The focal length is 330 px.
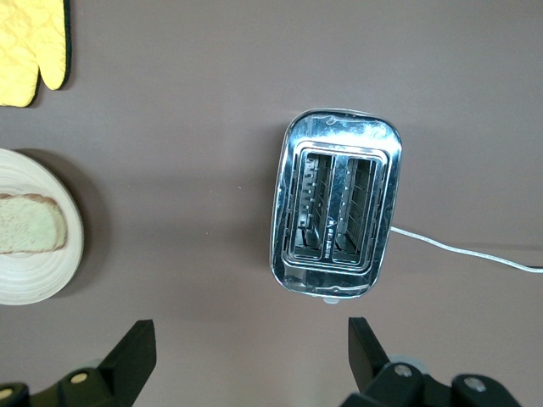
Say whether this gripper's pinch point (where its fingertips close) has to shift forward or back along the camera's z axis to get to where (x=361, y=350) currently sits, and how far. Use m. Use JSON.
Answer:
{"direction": "back", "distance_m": 0.038}

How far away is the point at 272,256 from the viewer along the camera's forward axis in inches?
17.46

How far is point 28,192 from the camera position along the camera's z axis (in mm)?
609

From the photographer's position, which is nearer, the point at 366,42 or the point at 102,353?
the point at 366,42

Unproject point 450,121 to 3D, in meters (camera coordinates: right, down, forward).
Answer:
(0.311, -0.146, 0.572)

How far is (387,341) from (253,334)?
0.882ft

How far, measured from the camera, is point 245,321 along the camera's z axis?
65.9 cm

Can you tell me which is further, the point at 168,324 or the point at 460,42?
the point at 168,324

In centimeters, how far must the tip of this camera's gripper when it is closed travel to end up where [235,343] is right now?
55.7

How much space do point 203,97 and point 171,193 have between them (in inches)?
7.31

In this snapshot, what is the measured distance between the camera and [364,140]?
40.7cm

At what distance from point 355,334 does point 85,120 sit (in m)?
0.638

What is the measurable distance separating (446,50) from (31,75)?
0.728m

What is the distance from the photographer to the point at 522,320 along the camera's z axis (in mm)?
631

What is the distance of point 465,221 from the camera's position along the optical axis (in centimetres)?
60.1

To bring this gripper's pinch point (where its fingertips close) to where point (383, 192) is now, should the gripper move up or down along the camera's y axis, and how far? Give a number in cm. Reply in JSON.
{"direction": "up", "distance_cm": 7.6}

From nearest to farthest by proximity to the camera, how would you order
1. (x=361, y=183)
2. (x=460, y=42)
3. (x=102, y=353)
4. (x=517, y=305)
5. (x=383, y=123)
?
(x=383, y=123)
(x=361, y=183)
(x=460, y=42)
(x=517, y=305)
(x=102, y=353)

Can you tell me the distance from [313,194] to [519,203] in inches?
15.53

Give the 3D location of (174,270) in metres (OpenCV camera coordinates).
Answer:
(-0.196, 0.130, 0.647)

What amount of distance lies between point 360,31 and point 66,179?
1.971 feet

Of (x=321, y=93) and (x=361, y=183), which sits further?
(x=321, y=93)

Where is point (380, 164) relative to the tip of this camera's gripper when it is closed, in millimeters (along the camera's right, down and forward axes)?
(146, -110, 251)

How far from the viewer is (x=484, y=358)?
0.649m

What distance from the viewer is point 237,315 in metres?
0.657

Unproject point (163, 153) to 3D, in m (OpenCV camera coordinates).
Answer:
(-0.204, -0.094, 0.607)

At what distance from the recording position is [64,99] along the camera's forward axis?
598 millimetres

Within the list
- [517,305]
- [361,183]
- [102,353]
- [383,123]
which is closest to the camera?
[383,123]
